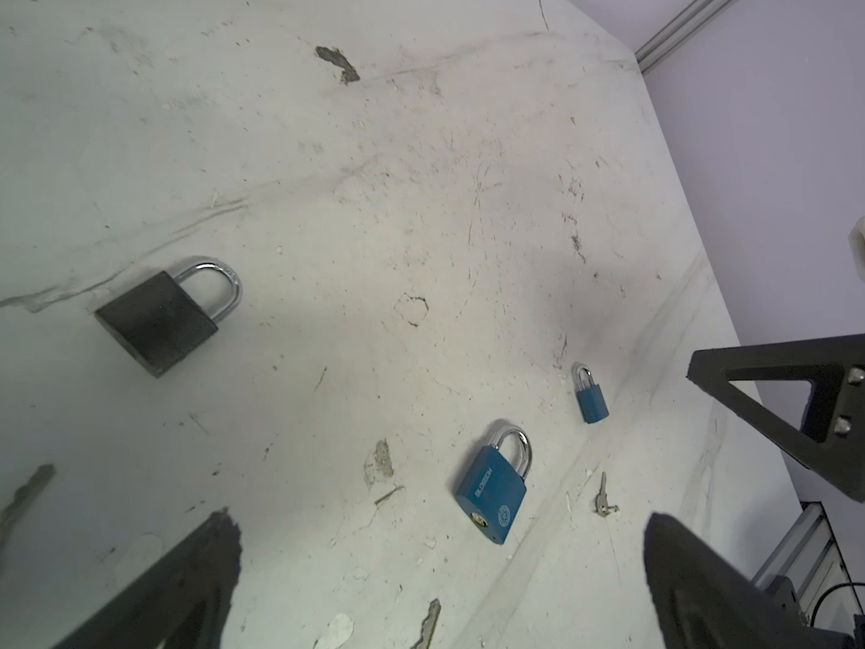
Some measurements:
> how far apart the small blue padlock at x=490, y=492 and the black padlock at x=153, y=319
7.2 inches
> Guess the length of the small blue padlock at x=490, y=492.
2.6 inches
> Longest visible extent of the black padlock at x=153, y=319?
2.1 inches
